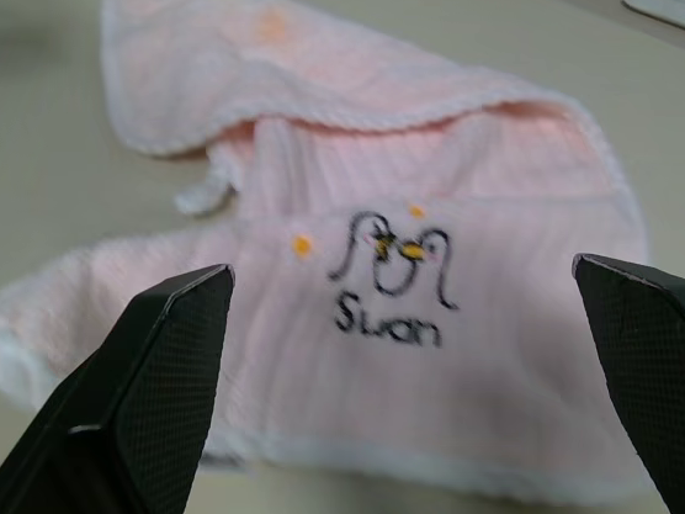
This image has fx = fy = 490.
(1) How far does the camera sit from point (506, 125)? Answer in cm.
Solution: Approximately 24.8 cm.
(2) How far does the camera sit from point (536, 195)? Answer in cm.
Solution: Approximately 21.3 cm.
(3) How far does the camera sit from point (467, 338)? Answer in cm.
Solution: Approximately 16.3 cm.
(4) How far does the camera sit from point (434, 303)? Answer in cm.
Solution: Approximately 17.0 cm.
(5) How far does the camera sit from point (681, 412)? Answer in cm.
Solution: Approximately 6.8 cm.
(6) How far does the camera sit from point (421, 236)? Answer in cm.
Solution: Approximately 18.7 cm.
